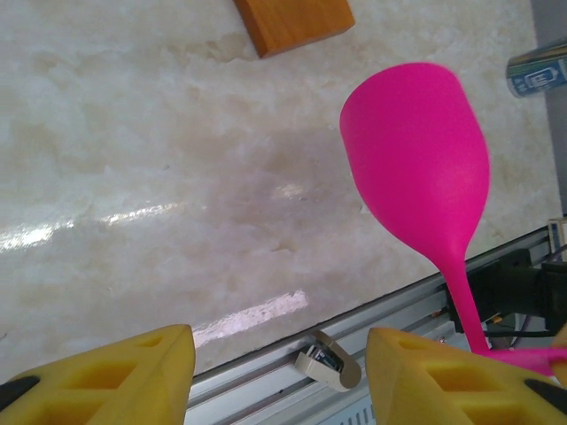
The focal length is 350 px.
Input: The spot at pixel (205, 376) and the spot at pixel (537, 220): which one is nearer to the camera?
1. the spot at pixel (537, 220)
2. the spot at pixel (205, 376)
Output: 2. the spot at pixel (205, 376)
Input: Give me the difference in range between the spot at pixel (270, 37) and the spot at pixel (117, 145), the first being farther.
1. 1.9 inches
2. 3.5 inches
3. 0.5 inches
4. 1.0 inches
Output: 1. 1.9 inches
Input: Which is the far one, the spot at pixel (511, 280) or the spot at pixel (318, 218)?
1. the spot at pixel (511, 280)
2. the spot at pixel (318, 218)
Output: 1. the spot at pixel (511, 280)
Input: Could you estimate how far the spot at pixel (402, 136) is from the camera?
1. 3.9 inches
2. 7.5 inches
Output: 2. 7.5 inches
